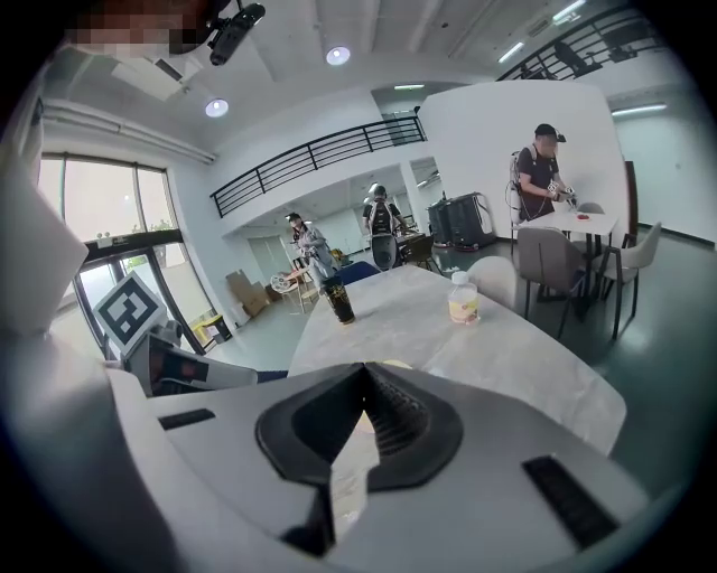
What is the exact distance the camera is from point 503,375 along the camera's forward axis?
246 mm

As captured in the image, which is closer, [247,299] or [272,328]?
[272,328]

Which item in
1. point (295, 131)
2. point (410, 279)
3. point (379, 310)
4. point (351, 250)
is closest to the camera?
point (379, 310)

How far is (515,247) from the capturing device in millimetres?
2171

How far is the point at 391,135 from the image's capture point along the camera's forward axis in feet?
11.42

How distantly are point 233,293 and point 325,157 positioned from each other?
13.284 feet

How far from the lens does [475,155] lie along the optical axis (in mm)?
2264

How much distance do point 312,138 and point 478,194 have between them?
3938 mm

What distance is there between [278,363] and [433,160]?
5.52 m

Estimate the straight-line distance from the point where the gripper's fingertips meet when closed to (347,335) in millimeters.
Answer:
474

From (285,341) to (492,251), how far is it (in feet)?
11.94

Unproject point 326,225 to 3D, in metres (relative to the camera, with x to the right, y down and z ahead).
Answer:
(-1.438, -2.329, 6.531)

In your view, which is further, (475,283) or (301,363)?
(475,283)

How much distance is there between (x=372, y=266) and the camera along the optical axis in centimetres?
123.1

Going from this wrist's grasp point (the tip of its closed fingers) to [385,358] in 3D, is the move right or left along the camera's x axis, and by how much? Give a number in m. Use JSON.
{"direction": "right", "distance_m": 0.066}

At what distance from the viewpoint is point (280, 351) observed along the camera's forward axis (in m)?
2.12

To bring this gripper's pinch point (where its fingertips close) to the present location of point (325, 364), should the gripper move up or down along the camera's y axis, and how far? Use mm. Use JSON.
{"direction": "down", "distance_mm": 180}

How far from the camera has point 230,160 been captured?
326.1cm

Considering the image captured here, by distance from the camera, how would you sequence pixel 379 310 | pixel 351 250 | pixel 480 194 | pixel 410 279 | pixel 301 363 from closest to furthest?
pixel 301 363, pixel 379 310, pixel 410 279, pixel 480 194, pixel 351 250

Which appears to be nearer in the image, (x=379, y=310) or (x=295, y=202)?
(x=379, y=310)

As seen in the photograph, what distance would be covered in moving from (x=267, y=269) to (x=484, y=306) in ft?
20.48

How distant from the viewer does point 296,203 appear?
14.158 ft

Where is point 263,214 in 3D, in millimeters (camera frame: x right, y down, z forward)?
(-2472, -1740, 3747)

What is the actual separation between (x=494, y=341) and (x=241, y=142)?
5.92 metres

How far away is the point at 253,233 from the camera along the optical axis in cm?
513.4

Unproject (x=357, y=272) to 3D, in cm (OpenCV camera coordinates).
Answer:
(-3.3, -7.9, 119.7)

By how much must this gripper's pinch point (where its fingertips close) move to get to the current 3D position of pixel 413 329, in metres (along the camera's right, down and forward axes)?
(0.157, 0.082, 0.371)
